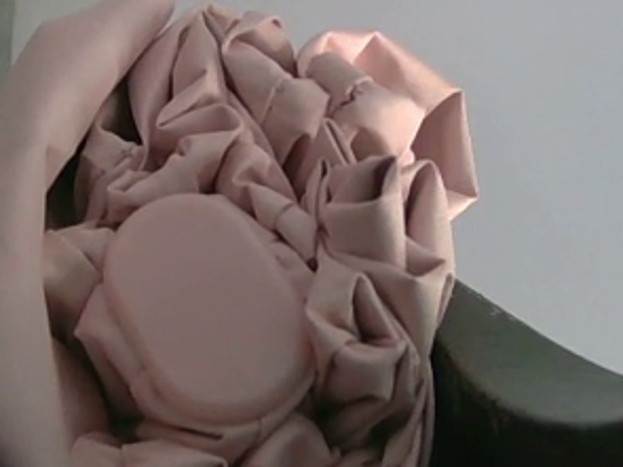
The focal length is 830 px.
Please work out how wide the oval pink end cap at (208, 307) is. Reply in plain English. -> From the image, the width of the oval pink end cap at (208, 307) is estimated at 1.7 centimeters.
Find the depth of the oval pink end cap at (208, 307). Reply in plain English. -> Measured from the camera, the oval pink end cap at (208, 307) is 8.8 centimeters away.
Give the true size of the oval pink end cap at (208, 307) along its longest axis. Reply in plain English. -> The physical length of the oval pink end cap at (208, 307) comes to roughly 2.6 centimeters.
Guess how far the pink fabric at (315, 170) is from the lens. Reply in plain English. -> The depth of the pink fabric at (315, 170) is 9.9 centimeters.
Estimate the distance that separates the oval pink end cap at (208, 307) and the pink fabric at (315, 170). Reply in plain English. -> The distance of the oval pink end cap at (208, 307) from the pink fabric at (315, 170) is about 2.2 centimeters.
